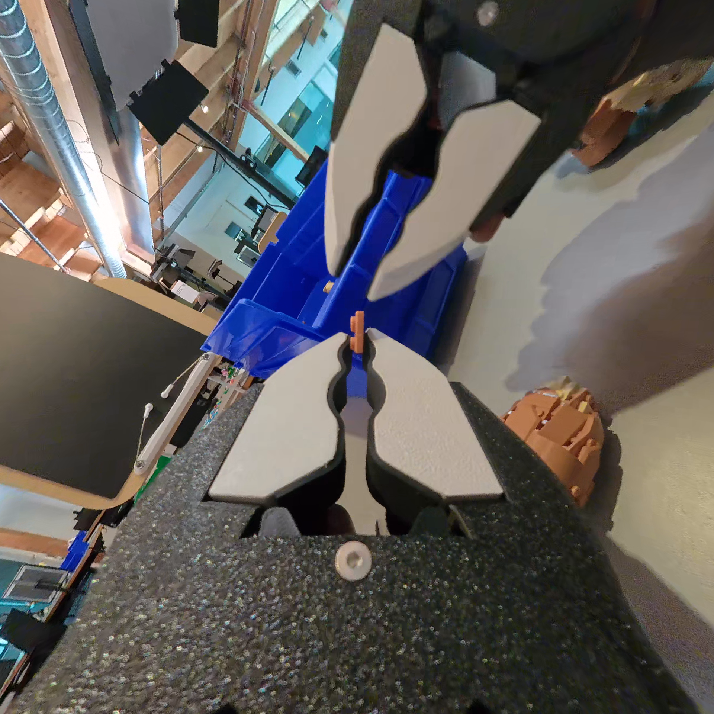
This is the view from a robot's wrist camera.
<question>Could you check if the point at (522, 153) is closer to the camera than 6 centimeters?</question>
<answer>No</answer>
<question>The point at (597, 72) or the point at (25, 587): which one is farther away from the camera?</question>
<answer>The point at (25, 587)</answer>
<question>Compare the point at (685, 70) with the point at (623, 15): which one is closer to the camera?</question>
<answer>The point at (623, 15)</answer>
<question>how much behind the point at (673, 346) is the point at (261, 2)</question>
<answer>453.9 centimeters</answer>
